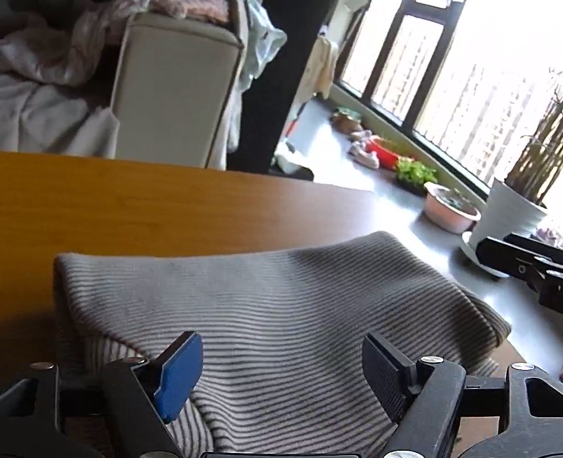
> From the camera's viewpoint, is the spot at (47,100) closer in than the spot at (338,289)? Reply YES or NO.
NO.
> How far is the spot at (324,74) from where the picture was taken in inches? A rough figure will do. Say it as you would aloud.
Sixty-nine inches.
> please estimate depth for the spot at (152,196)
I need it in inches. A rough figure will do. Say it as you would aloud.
Seventeen inches.
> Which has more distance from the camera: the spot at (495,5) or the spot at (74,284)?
The spot at (495,5).
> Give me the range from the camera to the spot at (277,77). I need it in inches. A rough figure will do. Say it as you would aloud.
Fifty-five inches.
